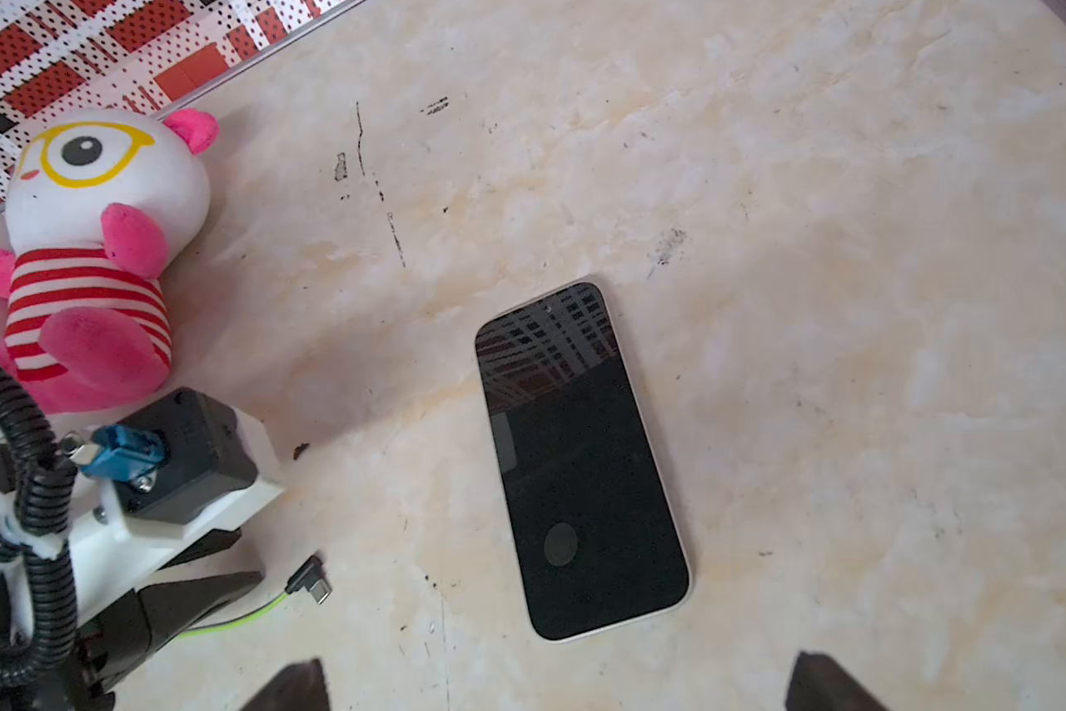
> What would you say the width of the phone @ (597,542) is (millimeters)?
Somewhere near 70 millimeters.
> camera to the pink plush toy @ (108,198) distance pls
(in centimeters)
33.1 centimeters or so.
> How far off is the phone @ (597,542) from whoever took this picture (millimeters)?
About 244 millimeters.
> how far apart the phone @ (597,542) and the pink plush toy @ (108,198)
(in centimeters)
About 34.0 centimeters, straight-line.
